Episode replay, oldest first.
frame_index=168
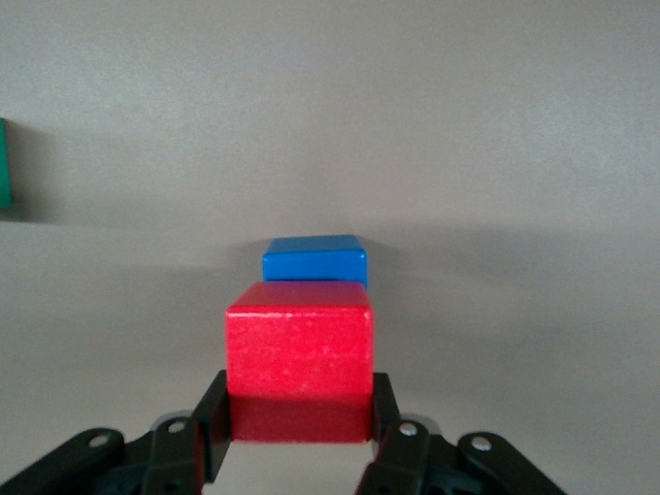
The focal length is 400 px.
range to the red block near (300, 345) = 5.3 in
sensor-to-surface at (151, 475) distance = 3.6 in
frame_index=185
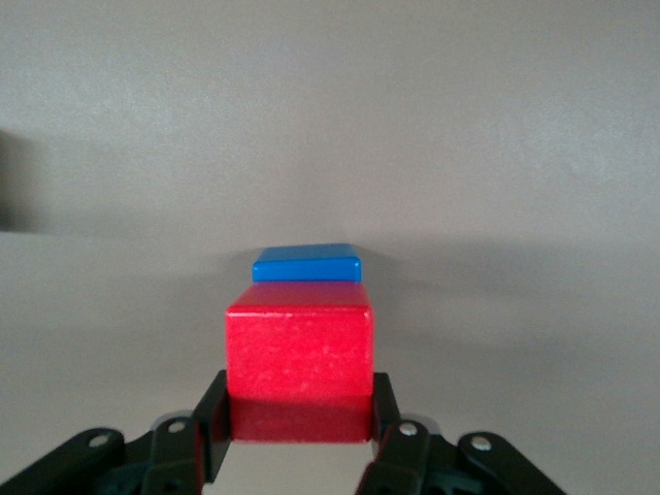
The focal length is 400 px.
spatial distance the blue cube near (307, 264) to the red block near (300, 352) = 2.1 in
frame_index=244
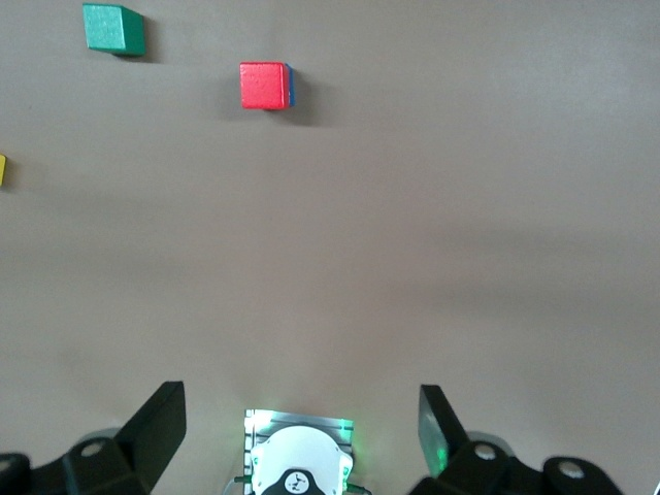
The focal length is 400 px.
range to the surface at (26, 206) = 24.0 in
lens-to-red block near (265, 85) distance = 17.8 in
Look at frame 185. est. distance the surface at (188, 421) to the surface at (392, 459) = 2.4 in
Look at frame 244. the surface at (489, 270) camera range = 24.0 in
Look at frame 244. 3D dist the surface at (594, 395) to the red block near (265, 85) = 28.2 in
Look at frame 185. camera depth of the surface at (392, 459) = 4.0 in
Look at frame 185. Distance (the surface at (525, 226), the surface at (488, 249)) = 1.0 in
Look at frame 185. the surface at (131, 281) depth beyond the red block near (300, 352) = 3.6 in
